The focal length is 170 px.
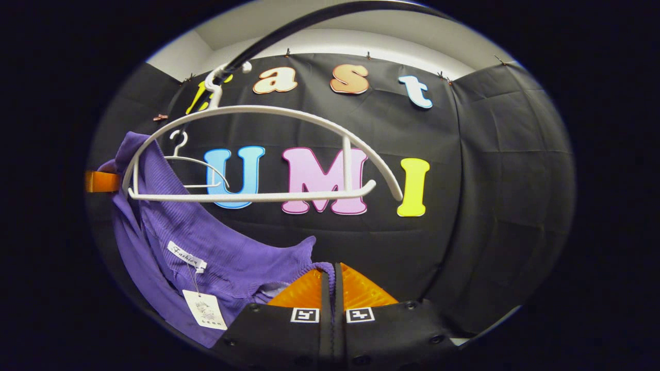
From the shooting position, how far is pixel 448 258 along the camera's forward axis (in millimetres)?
685

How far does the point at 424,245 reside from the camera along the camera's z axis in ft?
2.261

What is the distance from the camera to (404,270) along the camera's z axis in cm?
68.4

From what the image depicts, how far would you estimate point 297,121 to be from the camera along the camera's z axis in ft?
2.109

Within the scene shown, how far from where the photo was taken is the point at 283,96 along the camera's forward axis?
0.637m

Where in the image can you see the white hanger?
(258,195)

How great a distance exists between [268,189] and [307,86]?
578mm

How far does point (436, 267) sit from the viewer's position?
2.305 feet

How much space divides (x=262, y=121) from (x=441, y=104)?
983mm

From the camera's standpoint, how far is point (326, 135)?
65.1 cm

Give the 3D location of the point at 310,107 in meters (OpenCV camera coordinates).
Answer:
(-0.091, -0.413, 0.645)

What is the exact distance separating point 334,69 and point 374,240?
3.208 feet

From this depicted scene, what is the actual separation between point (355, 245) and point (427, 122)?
76.7cm

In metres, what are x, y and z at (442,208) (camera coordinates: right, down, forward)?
(0.559, 0.108, 0.692)

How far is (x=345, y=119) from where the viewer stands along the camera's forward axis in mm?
654
